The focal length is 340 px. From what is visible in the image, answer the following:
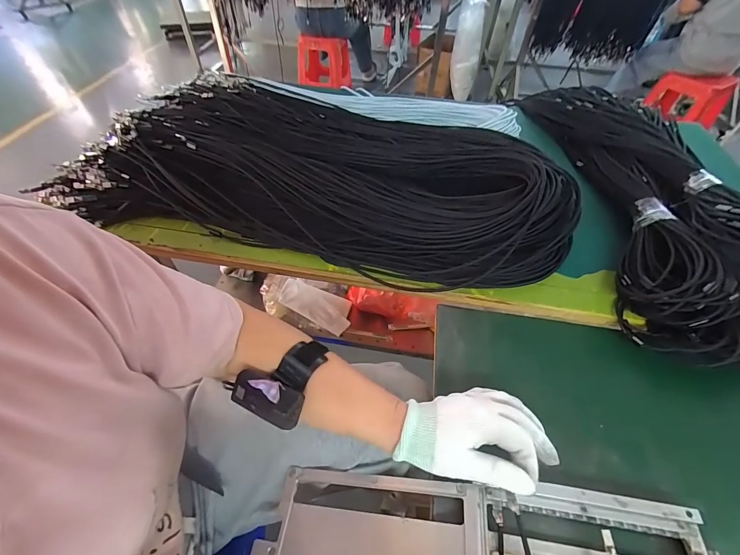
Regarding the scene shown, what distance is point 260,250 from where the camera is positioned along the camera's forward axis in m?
0.497

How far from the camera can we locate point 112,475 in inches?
9.20

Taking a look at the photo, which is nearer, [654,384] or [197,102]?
[654,384]

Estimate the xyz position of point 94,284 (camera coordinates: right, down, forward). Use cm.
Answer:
(-16.9, 0.4, 21.0)

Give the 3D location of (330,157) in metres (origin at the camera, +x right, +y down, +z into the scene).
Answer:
(-0.068, -0.206, 0.586)

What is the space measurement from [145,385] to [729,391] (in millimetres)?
593

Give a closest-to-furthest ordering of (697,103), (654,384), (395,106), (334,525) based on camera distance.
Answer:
(334,525), (654,384), (395,106), (697,103)

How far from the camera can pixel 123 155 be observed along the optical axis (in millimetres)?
555

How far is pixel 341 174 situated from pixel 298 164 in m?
0.073

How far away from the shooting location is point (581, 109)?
697 mm

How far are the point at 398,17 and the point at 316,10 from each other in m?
0.766

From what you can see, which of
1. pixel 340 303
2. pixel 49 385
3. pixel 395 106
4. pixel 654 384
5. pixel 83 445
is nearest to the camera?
pixel 49 385

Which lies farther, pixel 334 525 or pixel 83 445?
pixel 334 525

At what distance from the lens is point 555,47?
2.248 meters

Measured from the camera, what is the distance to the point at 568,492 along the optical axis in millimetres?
313

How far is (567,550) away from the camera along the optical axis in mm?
296

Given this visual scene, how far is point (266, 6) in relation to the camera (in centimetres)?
221.4

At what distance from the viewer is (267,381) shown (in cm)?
32.4

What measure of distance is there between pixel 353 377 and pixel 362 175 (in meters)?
0.332

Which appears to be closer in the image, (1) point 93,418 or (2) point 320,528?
(1) point 93,418

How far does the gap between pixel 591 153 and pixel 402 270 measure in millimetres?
493

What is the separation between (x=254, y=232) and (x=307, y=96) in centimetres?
44.5

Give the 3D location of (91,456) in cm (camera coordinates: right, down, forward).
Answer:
(-17.6, 11.3, 21.6)
